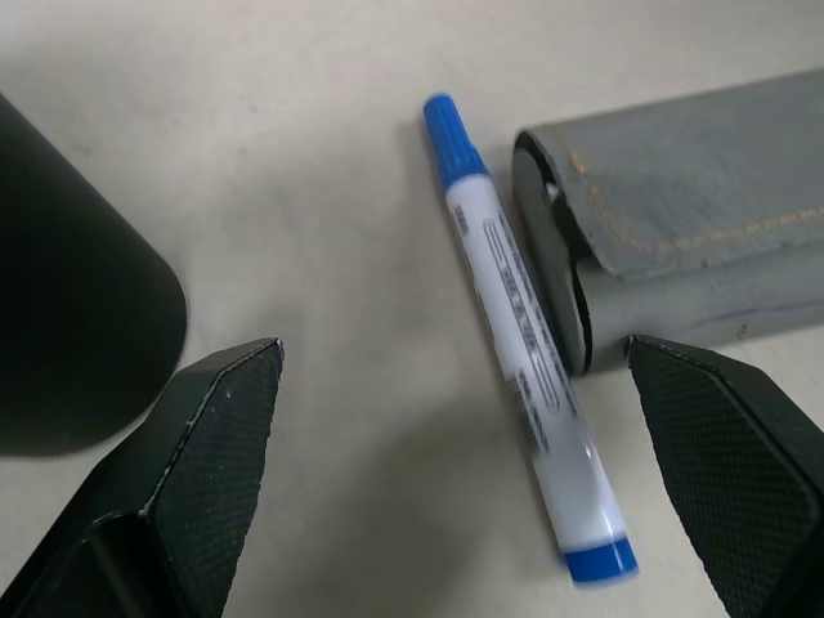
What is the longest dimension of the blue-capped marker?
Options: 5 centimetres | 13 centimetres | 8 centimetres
13 centimetres

